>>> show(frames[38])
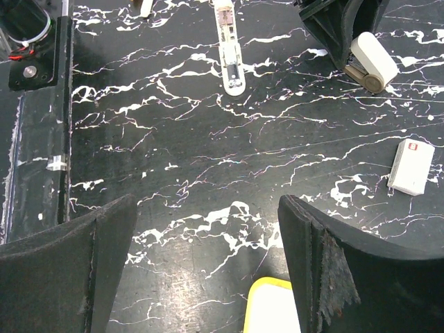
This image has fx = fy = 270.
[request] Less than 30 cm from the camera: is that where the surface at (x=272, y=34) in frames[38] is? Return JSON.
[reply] {"result": false}
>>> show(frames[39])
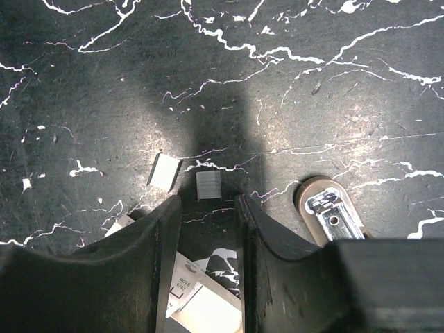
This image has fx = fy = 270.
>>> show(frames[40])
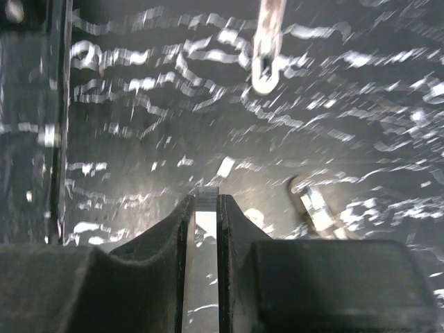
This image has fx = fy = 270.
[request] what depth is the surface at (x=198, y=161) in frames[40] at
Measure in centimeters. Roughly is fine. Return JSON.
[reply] {"result_cm": 31}
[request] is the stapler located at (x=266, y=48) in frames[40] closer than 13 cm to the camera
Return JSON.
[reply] {"result": false}
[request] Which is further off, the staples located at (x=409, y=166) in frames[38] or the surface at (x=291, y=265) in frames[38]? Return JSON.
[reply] {"result": "staples located at (x=409, y=166) in frames[38]"}
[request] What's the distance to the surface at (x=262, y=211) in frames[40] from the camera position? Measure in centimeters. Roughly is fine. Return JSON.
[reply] {"result_cm": 30}
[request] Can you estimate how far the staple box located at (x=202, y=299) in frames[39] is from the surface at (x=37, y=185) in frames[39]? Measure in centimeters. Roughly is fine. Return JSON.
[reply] {"result_cm": 11}
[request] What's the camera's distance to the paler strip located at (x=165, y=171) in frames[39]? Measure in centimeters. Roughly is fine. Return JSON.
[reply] {"result_cm": 15}
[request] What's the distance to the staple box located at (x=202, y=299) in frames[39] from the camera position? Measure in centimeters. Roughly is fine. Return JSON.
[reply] {"result_cm": 15}
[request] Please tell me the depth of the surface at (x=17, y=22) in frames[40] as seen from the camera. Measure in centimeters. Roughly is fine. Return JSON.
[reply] {"result_cm": 31}
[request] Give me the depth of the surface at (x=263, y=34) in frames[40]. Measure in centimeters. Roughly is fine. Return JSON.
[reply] {"result_cm": 30}
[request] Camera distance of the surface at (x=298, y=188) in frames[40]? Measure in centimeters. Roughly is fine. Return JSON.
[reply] {"result_cm": 31}
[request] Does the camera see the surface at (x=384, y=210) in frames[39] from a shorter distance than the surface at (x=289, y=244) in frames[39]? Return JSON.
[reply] {"result": false}
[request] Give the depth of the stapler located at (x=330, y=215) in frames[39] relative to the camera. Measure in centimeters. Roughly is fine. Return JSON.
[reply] {"result_cm": 14}
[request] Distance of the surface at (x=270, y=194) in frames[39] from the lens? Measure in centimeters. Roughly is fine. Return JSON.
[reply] {"result_cm": 15}
